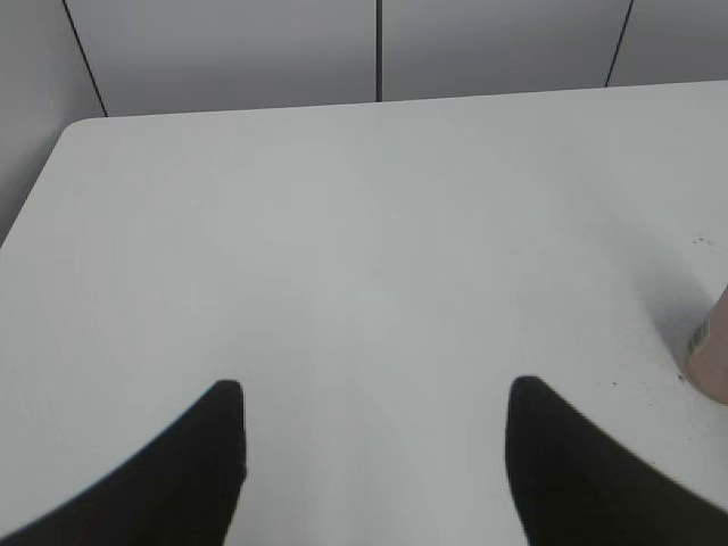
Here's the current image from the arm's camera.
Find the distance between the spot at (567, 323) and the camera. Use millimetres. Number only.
397

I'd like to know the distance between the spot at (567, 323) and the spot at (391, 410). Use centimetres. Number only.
14.4

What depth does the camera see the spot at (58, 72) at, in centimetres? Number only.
60.3

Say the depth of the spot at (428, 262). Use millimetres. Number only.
442

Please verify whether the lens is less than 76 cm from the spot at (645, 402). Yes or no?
yes

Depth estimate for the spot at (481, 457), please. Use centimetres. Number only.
32.4

